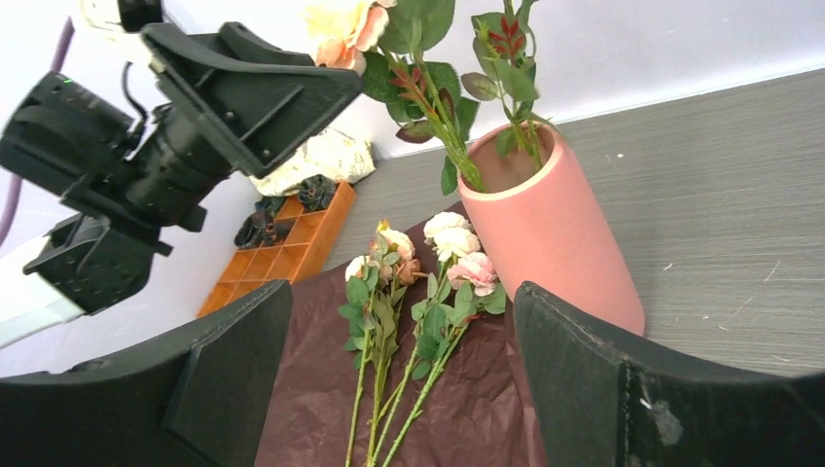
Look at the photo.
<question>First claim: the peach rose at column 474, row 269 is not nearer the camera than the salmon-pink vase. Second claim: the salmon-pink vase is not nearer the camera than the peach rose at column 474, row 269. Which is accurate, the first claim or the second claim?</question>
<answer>the first claim</answer>
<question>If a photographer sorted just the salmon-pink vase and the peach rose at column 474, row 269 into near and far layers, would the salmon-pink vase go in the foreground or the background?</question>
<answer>the foreground</answer>
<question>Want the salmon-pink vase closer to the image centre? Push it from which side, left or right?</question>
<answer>right</answer>
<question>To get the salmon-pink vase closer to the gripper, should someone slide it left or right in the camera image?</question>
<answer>left</answer>
